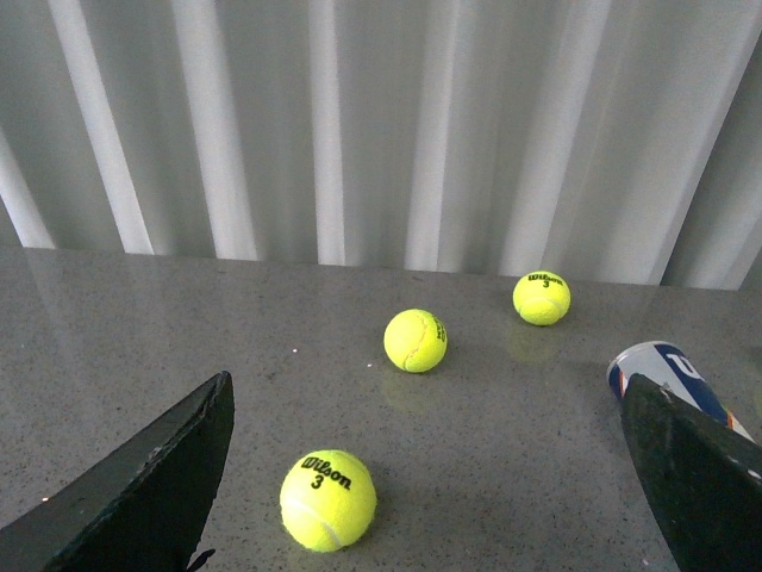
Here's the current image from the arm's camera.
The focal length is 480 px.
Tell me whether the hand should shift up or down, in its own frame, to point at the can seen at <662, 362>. down
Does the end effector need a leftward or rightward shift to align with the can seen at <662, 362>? right
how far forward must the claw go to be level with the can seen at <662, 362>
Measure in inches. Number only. 9.6
